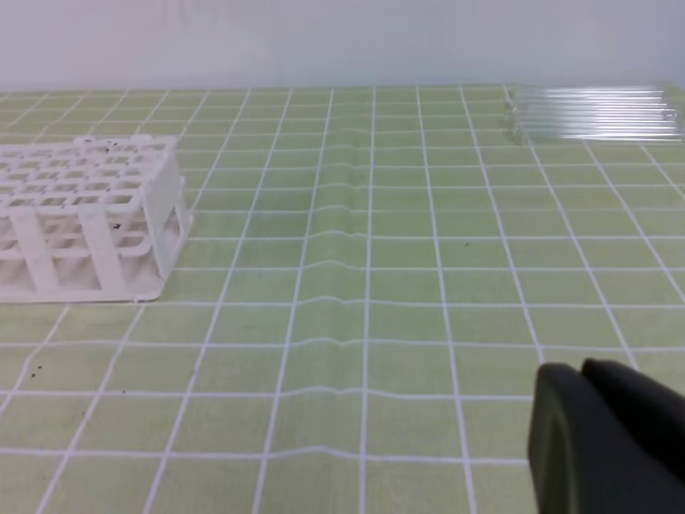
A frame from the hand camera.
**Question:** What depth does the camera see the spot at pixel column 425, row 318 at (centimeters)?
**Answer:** 38.3

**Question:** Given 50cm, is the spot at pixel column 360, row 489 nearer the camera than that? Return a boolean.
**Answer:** True

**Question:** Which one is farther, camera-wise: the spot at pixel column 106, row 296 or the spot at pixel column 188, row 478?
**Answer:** spot at pixel column 106, row 296

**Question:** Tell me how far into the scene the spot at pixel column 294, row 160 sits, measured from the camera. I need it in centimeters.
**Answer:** 57.8

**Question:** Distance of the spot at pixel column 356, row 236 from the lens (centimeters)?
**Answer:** 46.4

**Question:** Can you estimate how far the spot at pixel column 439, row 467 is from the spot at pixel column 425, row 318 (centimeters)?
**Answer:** 10.8

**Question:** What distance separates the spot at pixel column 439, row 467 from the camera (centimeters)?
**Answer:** 29.4

